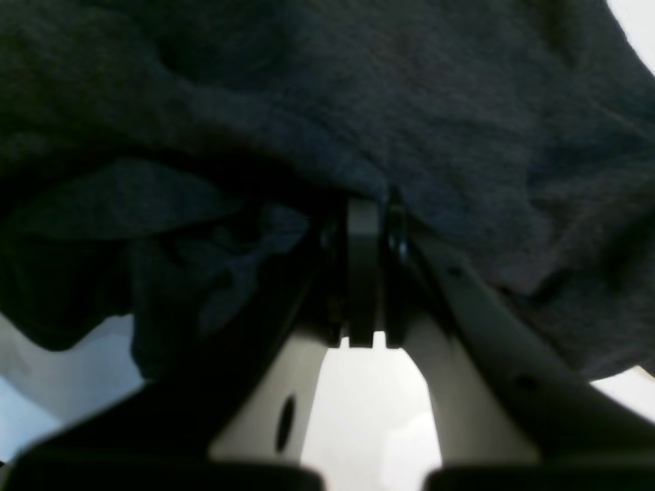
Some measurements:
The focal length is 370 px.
> So how far away from us is the t-shirt @ (x=481, y=101) in this picture?
(A) 6 cm (B) 2 cm (C) 12 cm (D) 3 cm
C
> Does the gap between the lens and the spot at pixel (x=54, y=303) exceed 30 cm?
(A) Yes (B) No
B
> Distance of the spot at pixel (x=179, y=184) from the lens?
(A) 22 cm (B) 13 cm (C) 8 cm
B
> Please compare the spot at pixel (x=467, y=436) and the spot at pixel (x=322, y=456) and say which is nearer to the camera.
(A) the spot at pixel (x=467, y=436) (B) the spot at pixel (x=322, y=456)
A
> Range to the spot at pixel (x=296, y=292)?
(A) 8 cm (B) 12 cm
A
> Let me know the depth of the spot at pixel (x=424, y=136).
(A) 12 cm (B) 6 cm
A
> Would you say the spot at pixel (x=465, y=208) sits under 7 cm away from the camera?
(A) No (B) Yes
A
